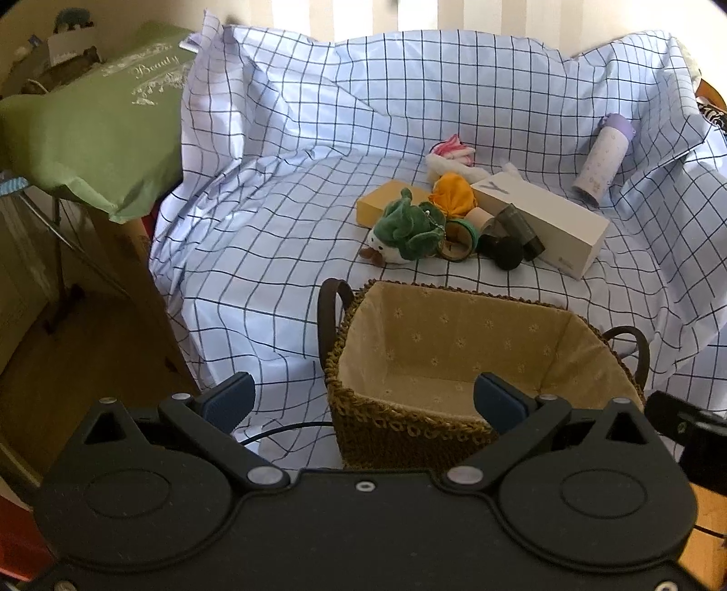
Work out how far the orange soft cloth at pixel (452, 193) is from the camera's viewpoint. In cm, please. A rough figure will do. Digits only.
37

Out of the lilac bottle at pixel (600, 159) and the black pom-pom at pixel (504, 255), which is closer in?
black pom-pom

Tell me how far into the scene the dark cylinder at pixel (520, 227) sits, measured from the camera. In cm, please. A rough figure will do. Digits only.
36

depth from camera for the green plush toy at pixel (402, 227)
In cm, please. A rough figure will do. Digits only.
33

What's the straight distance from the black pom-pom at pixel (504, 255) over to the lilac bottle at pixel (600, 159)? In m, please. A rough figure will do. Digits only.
0.33

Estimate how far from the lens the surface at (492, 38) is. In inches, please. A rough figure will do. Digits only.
18

